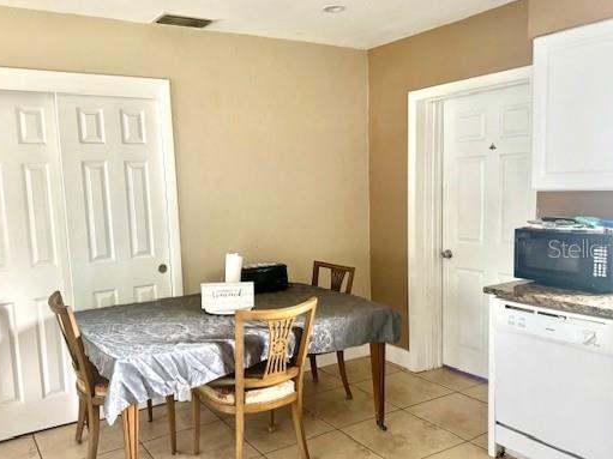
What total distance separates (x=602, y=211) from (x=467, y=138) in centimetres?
126

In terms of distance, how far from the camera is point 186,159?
348 cm

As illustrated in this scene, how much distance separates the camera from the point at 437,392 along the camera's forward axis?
3.63m

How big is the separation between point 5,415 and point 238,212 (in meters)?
1.87

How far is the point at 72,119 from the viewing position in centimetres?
310

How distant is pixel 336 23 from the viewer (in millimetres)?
3525

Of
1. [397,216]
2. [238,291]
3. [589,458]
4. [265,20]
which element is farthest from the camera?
[397,216]

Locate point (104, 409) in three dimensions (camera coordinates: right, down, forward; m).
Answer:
(-0.84, 0.75, 2.18)

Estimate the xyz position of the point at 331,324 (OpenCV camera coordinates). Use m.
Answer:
(0.13, 0.49, 2.80)

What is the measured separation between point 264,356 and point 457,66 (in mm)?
2252

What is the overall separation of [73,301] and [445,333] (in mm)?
2625

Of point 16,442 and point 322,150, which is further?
point 322,150

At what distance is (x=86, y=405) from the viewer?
2.66 meters

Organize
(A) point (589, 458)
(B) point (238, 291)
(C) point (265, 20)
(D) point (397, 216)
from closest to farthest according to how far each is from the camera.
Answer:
(A) point (589, 458) → (B) point (238, 291) → (C) point (265, 20) → (D) point (397, 216)

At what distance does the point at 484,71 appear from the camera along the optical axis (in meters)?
3.38

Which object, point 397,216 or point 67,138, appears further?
point 397,216

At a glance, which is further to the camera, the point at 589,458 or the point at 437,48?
the point at 437,48

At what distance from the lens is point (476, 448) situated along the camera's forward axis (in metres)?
2.85

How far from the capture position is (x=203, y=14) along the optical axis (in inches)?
126

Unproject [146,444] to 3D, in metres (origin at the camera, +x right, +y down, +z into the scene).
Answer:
(-0.89, 1.20, 2.92)

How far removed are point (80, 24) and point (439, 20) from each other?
219cm

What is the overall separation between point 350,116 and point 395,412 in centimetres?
219

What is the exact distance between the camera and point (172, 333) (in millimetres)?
2546
